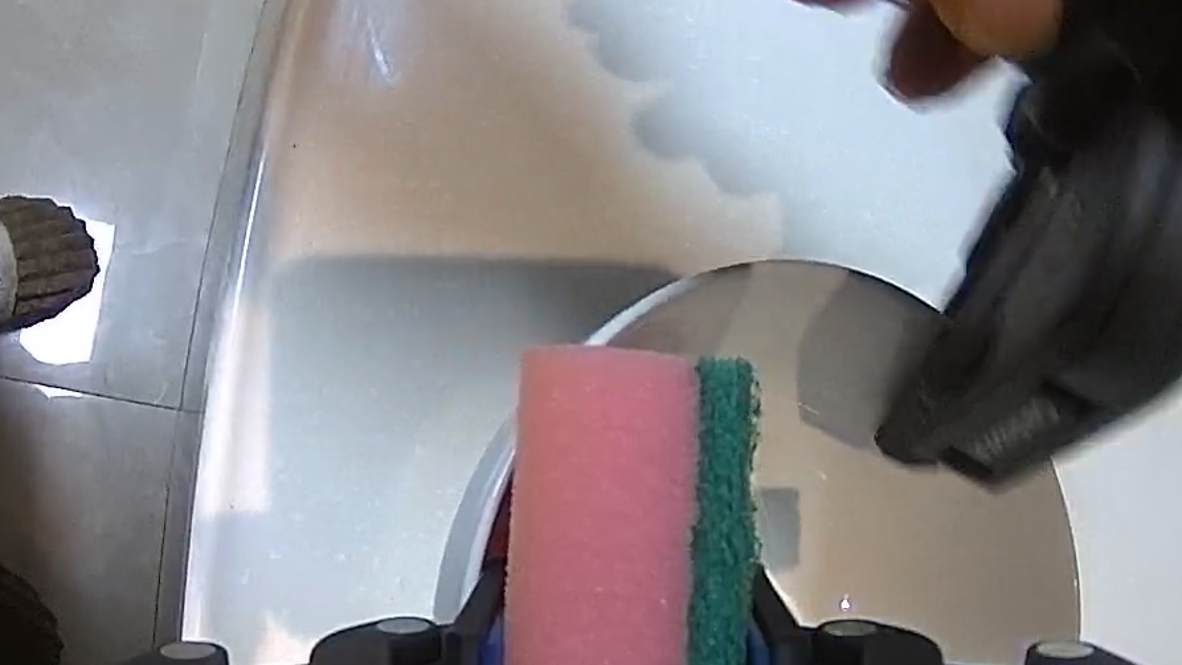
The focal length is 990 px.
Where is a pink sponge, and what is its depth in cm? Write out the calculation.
Position in the image: (605, 427)
Edges: (506, 594), (688, 607)
Size in the image = √((688 - 506)² + (607 - 594)²) = 182 px
Actual size ≈ 2.2 cm
Depth = focal length × actual size / size in the image = 990 × 2.2 / 182 = 12.0 cm
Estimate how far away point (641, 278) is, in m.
0.270
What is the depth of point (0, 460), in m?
0.970
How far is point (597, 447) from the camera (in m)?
0.117
